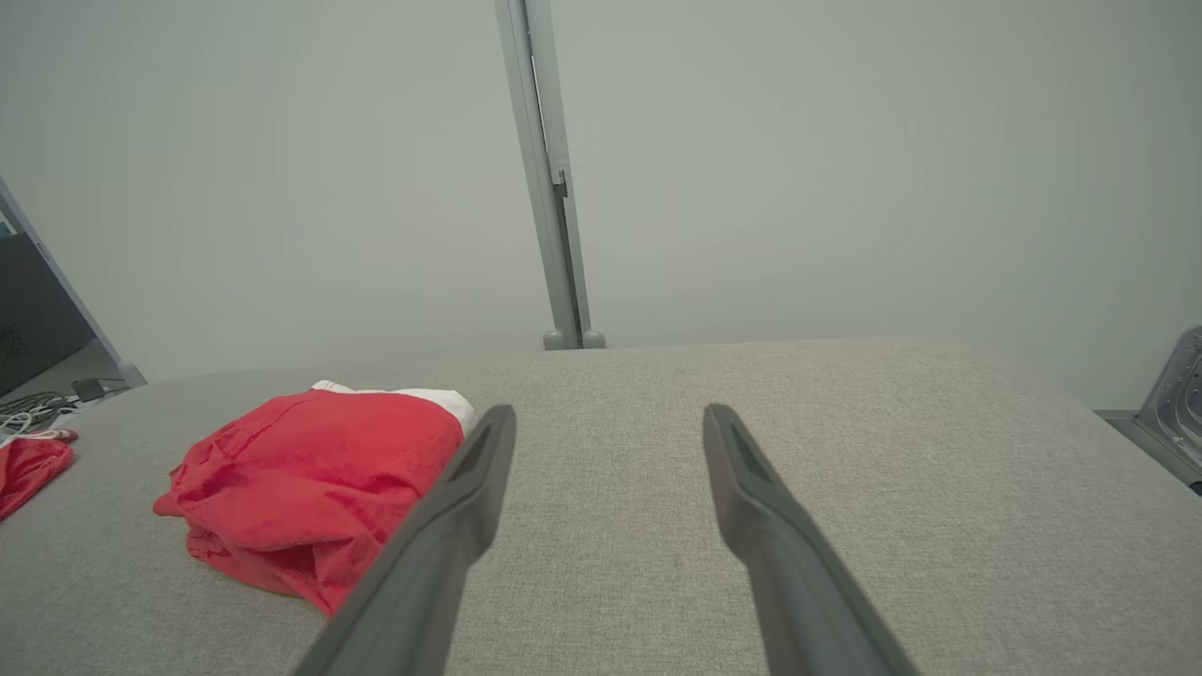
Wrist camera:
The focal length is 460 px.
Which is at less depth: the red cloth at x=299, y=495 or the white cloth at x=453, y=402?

the red cloth

